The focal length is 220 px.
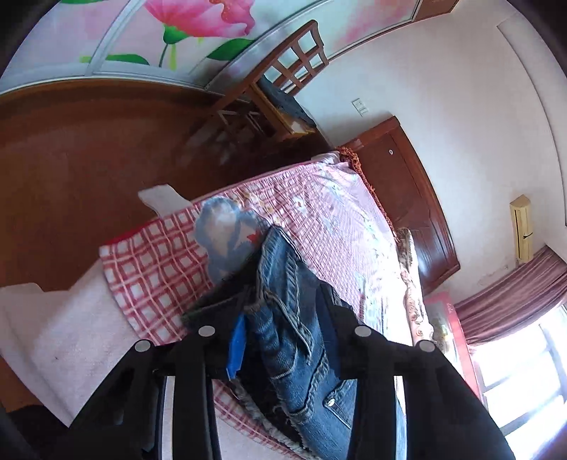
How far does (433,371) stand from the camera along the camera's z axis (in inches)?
1.94

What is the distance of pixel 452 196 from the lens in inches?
65.95

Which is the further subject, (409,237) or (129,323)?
(409,237)

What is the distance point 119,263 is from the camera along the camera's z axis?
4.02 inches

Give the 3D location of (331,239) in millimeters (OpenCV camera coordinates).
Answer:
(95, 2, 425)

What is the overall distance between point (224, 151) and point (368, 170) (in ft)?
4.124

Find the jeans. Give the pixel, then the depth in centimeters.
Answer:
(301, 340), 12.3 centimeters

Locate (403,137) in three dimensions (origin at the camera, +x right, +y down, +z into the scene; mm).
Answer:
(1093, -912, 1606)

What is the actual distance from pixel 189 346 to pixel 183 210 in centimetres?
11.5

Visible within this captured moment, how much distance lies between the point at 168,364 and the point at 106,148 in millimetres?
866

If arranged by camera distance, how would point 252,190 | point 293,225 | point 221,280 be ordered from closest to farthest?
point 221,280 → point 252,190 → point 293,225

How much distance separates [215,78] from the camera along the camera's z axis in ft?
3.456

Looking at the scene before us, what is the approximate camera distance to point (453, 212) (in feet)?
5.654

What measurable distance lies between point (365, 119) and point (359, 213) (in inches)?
51.04

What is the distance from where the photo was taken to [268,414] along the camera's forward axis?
11.7cm

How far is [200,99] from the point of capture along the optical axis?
1149 millimetres

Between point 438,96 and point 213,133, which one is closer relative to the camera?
point 213,133

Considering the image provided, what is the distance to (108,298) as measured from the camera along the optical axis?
9.2cm
